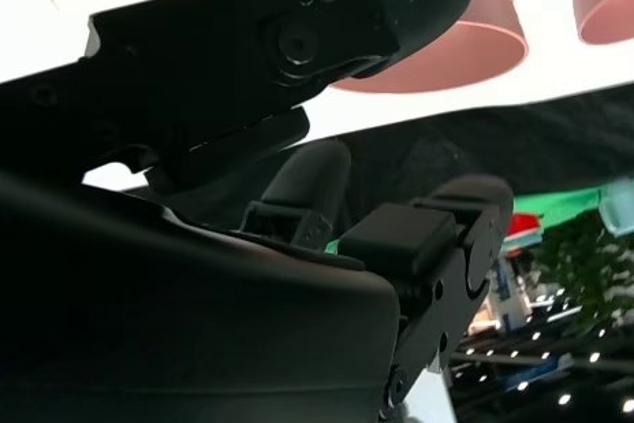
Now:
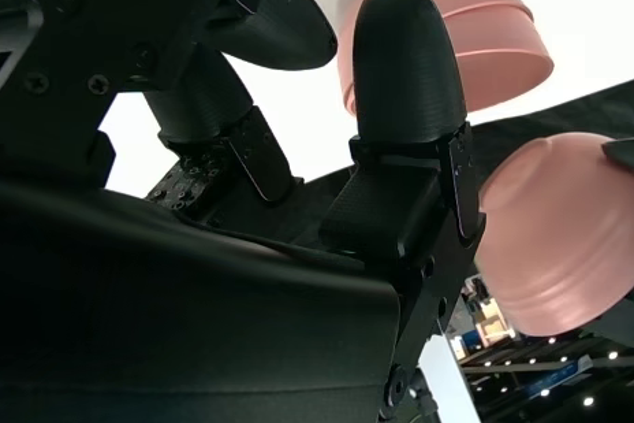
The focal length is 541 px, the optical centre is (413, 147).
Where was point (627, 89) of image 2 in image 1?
[632, 92]
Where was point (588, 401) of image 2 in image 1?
[564, 399]
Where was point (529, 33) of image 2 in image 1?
[506, 11]
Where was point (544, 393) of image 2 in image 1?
[522, 386]
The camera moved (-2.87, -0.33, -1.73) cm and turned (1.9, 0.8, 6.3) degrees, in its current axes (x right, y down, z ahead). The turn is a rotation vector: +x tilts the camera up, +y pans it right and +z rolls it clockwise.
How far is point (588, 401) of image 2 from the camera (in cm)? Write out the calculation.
Match in image 1: (564, 399)
Lens distortion: small
Without the rotation = (564, 399) rotated by (-1.9, -0.8, -6.3) degrees = (586, 402)
Disparity in x = 586 - 588 = -2 px, too small to triangulate
Depth ≈ 473.8 cm
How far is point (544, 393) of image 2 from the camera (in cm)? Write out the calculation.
Match in image 1: (522, 386)
Lens distortion: small
Without the rotation = (522, 386) rotated by (-1.9, -0.8, -6.3) degrees = (543, 394)
Disparity in x = 543 - 544 = -1 px, too small to triangulate
Depth ≈ 504.6 cm
